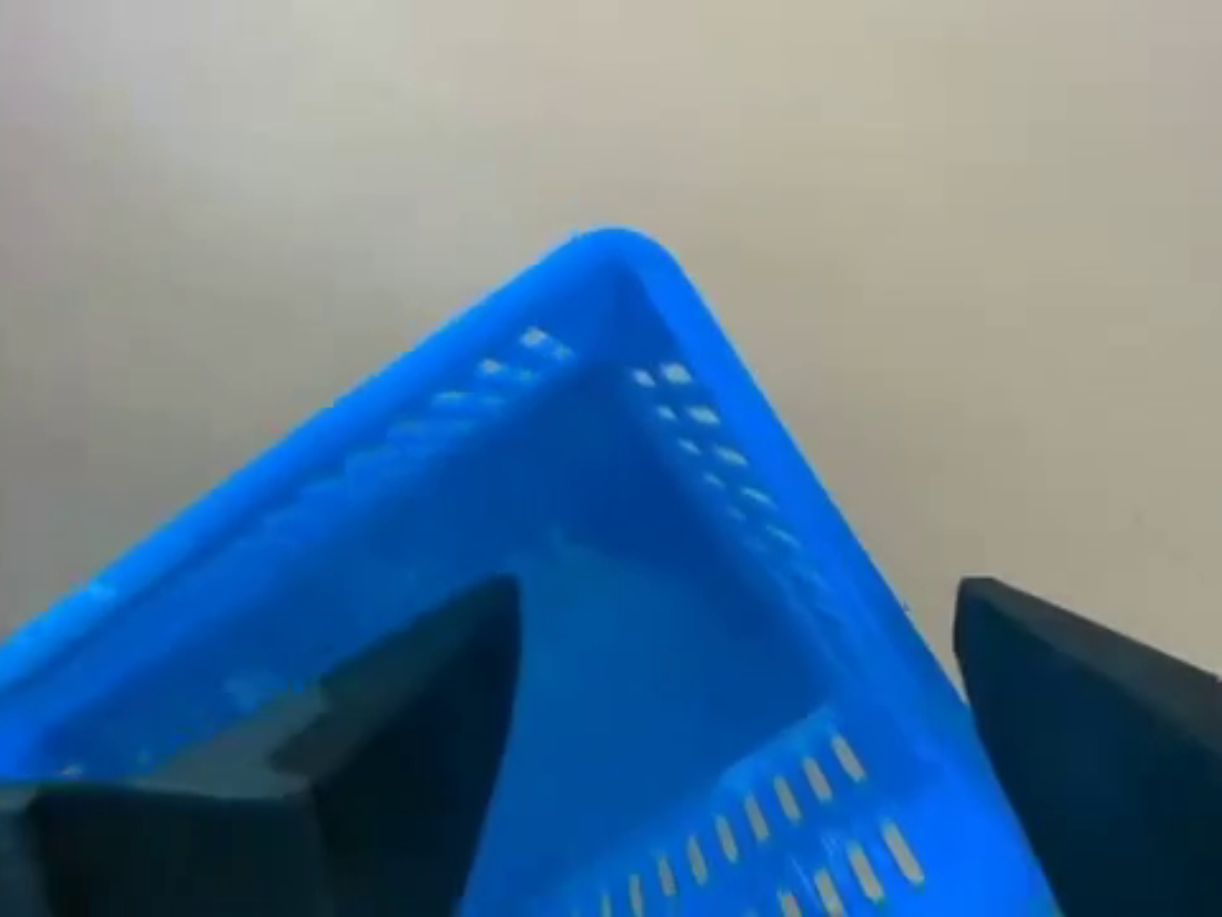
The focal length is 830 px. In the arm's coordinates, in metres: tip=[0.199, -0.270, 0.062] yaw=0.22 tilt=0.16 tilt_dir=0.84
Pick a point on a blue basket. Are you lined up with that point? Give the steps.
Blue basket: at (561, 587)
Spot straight below the gripper: (687, 505)
Offset right in the picture ≈ -0.024 m
Offset up in the picture ≈ -0.014 m
Picture right, in the arm's axes = (cos(yaw), sin(yaw)) = (cos(0.22), sin(0.22)) = (0.976, 0.218)
Picture up, in the arm's axes = (-sin(yaw), cos(yaw)) = (-0.218, 0.976)
Move = offset right × picture right + offset up × picture up = -0.024 × (0.976, 0.218) + (-0.014) × (-0.218, 0.976) = (-0.020, -0.019) m
Goal = tip + move = (0.199, -0.270) + (-0.020, -0.019) = (0.179, -0.289) m
Distance to move = √((-0.020)² + (-0.019)²) = 0.028 m
Lined up (within 0.02 m)? 0.028 ≥ 0.02, so no
